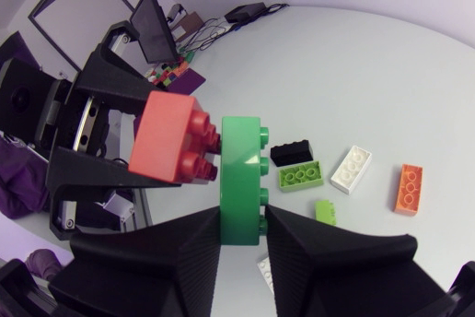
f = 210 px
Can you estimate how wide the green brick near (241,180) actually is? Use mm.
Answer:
22 millimetres
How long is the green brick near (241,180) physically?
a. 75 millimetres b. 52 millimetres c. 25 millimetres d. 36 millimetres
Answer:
a.
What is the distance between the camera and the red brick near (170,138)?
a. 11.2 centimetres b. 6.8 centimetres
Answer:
b.
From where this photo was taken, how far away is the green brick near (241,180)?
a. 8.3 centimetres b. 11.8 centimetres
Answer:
b.
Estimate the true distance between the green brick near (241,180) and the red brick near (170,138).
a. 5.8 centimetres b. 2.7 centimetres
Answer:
a.
